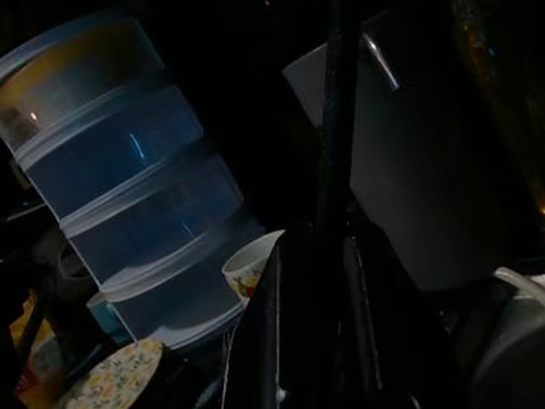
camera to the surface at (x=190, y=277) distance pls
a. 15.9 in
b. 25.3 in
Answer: b. 25.3 in
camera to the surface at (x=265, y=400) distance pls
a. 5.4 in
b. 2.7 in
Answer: b. 2.7 in
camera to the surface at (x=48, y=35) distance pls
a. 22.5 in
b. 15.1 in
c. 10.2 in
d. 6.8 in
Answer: a. 22.5 in
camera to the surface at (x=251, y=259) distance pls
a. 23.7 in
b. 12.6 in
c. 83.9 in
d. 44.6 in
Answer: a. 23.7 in
